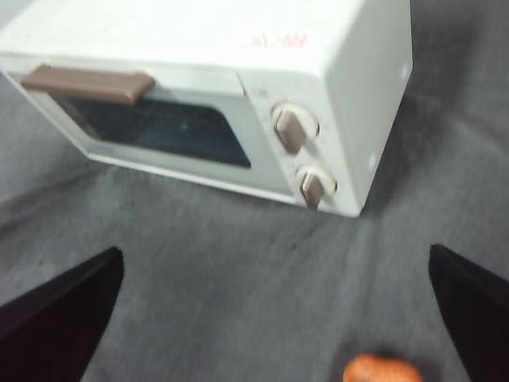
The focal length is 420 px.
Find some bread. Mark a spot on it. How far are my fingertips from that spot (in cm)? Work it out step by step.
Where the fingertips would meet: pixel (278, 258), depth ≈ 12.3 cm
Bread: pixel (382, 369), depth ≈ 29.2 cm
Forward = object depth − fingertip depth = 29.2 − 12.3 = 16.9 cm
Right of the fingertips ≈ 7.4 cm
Down from the fingertips ≈ 11.7 cm
Total distance = √(forward² + right² + down²) = √(16.9² + 7.4² + 11.7²) = 21.8 cm
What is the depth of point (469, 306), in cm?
9.9
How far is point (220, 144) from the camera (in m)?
0.377
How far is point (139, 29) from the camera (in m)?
0.338
